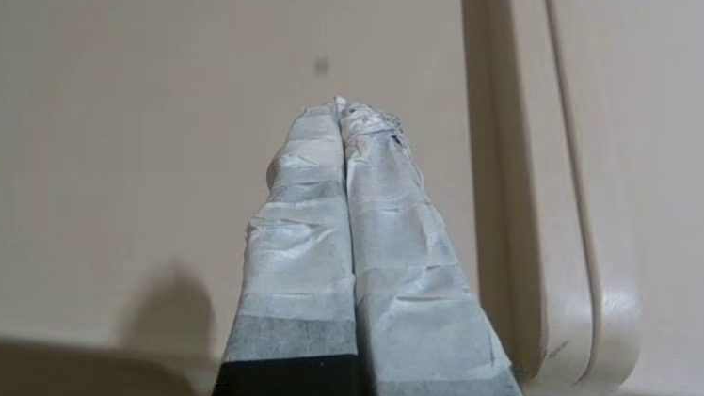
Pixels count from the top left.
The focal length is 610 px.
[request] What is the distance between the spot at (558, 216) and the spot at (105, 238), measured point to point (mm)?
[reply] 167 millimeters
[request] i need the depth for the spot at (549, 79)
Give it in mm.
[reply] 248 millimeters
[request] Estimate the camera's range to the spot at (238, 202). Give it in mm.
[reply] 237 millimeters
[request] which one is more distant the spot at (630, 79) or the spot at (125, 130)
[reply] the spot at (630, 79)
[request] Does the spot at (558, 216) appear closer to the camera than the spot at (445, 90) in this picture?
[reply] yes
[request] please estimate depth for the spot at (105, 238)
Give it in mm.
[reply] 225 millimeters
